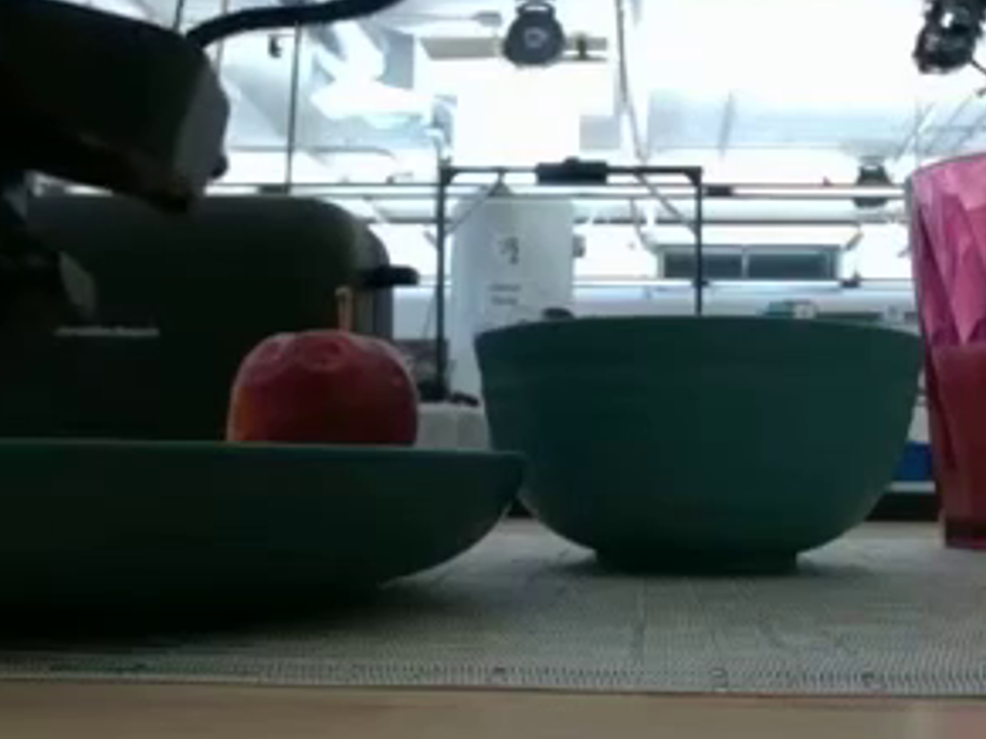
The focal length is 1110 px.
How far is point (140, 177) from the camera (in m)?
0.28
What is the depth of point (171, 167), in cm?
26.3
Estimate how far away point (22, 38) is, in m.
0.25
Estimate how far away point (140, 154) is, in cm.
26.4
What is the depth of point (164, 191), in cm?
28.9
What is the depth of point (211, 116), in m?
0.29
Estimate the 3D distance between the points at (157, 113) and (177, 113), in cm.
0.6
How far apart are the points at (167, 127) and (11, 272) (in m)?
0.12
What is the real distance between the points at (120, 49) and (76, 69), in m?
0.01
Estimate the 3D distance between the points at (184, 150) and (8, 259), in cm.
9.5
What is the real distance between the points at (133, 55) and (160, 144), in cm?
2.1
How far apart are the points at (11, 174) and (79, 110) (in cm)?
5.2
